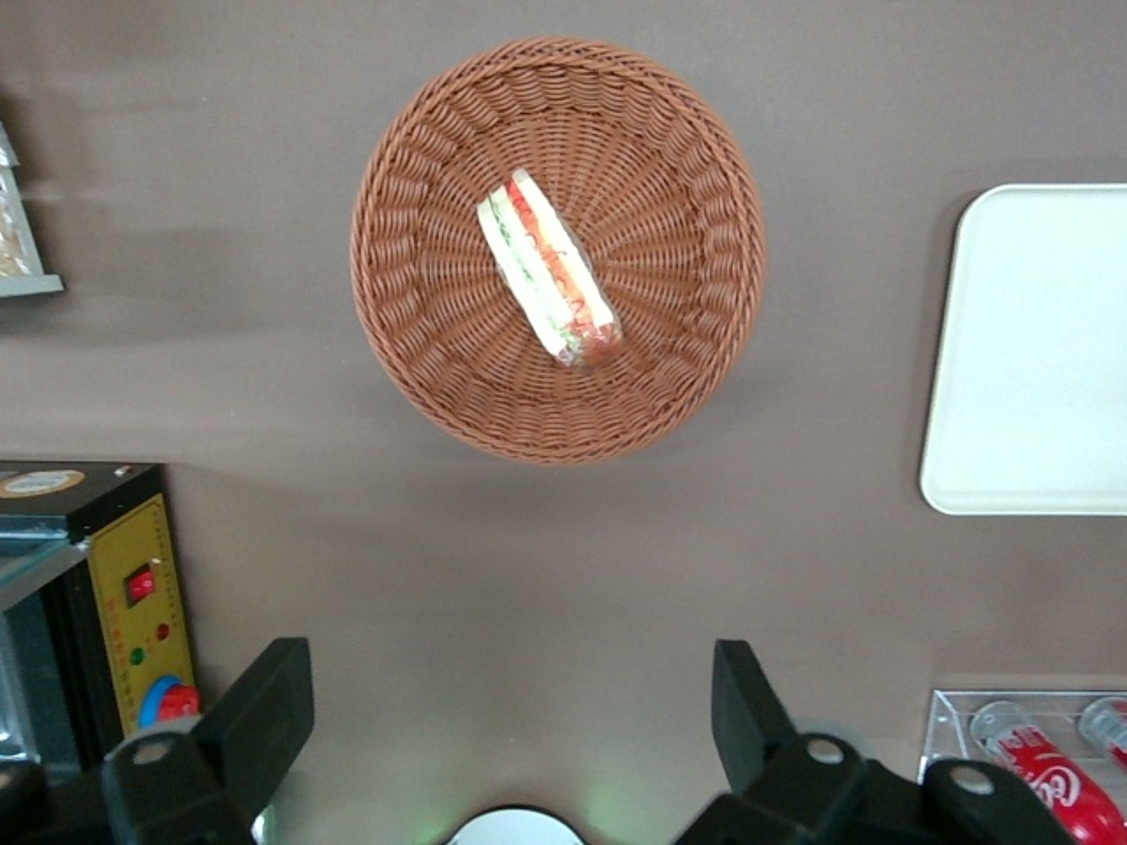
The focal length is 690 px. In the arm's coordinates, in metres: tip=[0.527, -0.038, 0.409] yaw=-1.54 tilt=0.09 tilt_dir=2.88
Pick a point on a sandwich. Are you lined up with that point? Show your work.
Sandwich: at (548, 266)
Spot straight below the gripper: (562, 373)
Error right in the image ≈ -0.005 m
Error up in the image ≈ 0.084 m
Image right, in the arm's axes = (cos(yaw), sin(yaw)) = (cos(-1.54), sin(-1.54)) = (0.031, -1.000)
Image up, in the arm's axes = (-sin(yaw), cos(yaw)) = (1.000, 0.031)
Move = error right · image right + error up · image up = -0.005 · (0.031, -1.000) + 0.084 · (1.000, 0.031) = (0.084, 0.008) m
Target = tip + move = (0.527, -0.038) + (0.084, 0.008) = (0.611, -0.030) m
Length of the move = √(0.084² + 0.008²) = 0.084 m
Lined up (within 0.02 m)? 0.084 ≥ 0.02, so no
